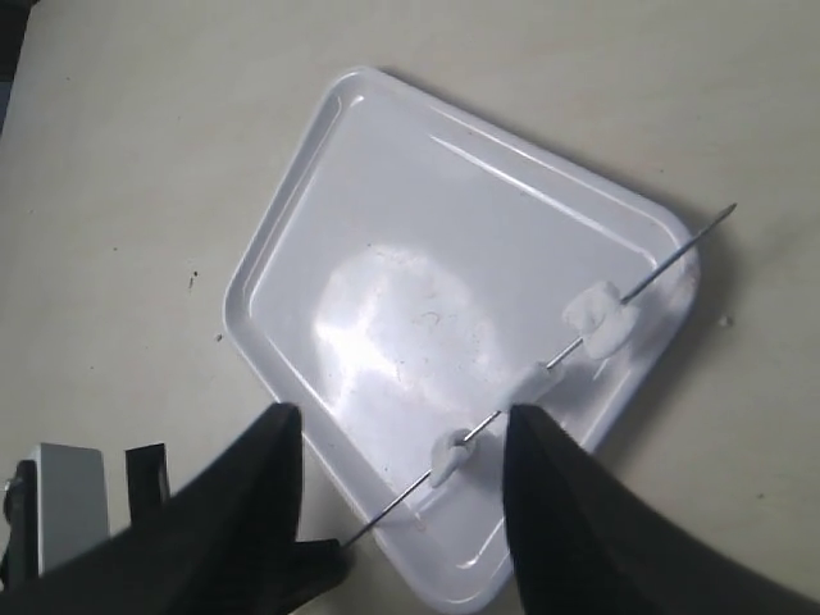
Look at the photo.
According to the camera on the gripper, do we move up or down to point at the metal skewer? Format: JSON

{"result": "up"}

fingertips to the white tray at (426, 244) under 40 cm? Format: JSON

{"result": true}

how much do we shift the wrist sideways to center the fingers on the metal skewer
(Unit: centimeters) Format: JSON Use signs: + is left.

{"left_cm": -11.9}

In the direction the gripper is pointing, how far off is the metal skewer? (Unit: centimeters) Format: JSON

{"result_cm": 12.7}

